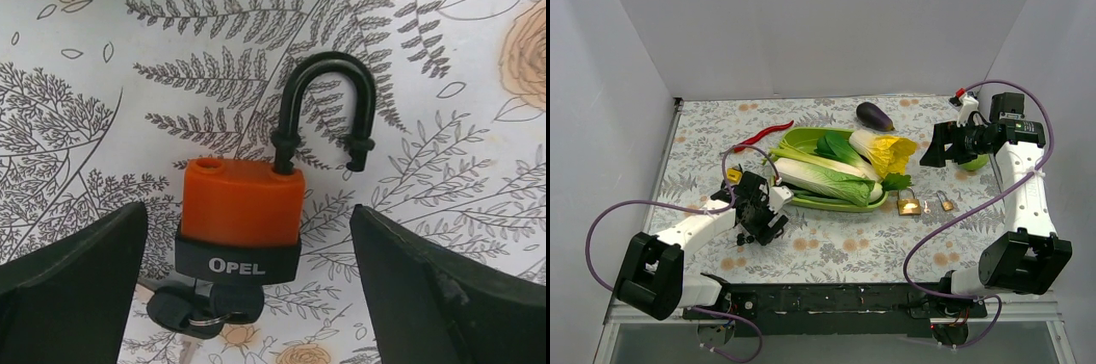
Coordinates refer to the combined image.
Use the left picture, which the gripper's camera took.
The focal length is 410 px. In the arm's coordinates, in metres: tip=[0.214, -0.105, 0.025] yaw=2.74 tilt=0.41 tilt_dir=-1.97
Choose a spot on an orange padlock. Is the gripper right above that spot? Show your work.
Orange padlock: at (241, 207)
Spot straight below the gripper: (249, 214)
Offset right in the image ≈ -0.003 m
Offset up in the image ≈ 0.009 m
Image right, in the arm's axes = (cos(yaw), sin(yaw)) = (cos(2.74), sin(2.74)) = (-0.920, 0.391)
Image up, in the arm's axes = (-sin(yaw), cos(yaw)) = (-0.391, -0.920)
Move = offset right × image right + offset up × image up = -0.003 × (-0.920, 0.391) + 0.009 × (-0.391, -0.920) = (-0.001, -0.009) m
Target = tip + move = (0.214, -0.105) + (-0.001, -0.009) = (0.213, -0.114) m
Length of the move = √((-0.001)² + (-0.009)²) = 0.009 m
Lined up (within 0.02 m)? 0.009 < 0.02, so yes
